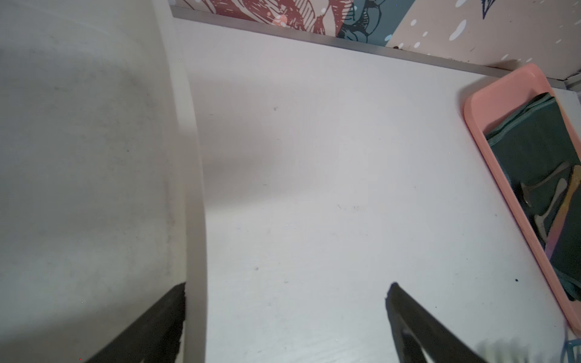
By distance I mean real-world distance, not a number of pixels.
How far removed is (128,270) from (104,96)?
0.125 m

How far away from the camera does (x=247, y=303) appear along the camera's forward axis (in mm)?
163

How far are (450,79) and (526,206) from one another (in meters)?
0.205

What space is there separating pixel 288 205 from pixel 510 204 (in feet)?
1.092

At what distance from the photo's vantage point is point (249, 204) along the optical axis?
0.582ft

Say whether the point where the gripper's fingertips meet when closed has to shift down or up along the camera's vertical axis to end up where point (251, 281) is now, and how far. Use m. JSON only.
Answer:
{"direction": "down", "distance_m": 0.030}

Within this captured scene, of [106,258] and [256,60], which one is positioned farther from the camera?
[256,60]

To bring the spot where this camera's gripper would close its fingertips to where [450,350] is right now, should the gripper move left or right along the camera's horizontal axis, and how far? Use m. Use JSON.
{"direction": "right", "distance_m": 0.048}

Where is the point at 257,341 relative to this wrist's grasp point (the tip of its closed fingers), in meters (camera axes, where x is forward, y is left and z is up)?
(0.064, 0.023, -0.070)

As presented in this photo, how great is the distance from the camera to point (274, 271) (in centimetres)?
17.4

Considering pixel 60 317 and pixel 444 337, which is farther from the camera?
pixel 60 317

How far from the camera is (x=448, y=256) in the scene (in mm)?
242

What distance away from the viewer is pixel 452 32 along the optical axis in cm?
32.1

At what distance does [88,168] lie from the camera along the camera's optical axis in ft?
0.471

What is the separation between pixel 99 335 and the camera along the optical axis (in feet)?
0.417

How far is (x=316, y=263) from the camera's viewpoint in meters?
0.187

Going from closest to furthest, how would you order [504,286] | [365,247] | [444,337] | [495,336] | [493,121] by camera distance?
[444,337] → [365,247] → [495,336] → [504,286] → [493,121]

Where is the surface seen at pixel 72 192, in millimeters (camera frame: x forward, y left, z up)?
(138, 145, -9)

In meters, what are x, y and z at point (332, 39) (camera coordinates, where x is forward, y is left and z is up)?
(0.279, -0.063, 0.177)

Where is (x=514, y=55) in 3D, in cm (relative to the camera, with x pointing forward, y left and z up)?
(39.4, -44.2, 22.1)

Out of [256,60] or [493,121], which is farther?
[493,121]

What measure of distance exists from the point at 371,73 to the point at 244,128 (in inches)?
7.24

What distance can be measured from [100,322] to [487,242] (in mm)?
408

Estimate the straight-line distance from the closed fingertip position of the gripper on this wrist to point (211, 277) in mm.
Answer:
88

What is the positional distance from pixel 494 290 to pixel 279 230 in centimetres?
29.3

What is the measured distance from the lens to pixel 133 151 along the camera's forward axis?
154 millimetres

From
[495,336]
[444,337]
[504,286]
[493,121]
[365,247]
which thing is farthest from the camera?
[493,121]
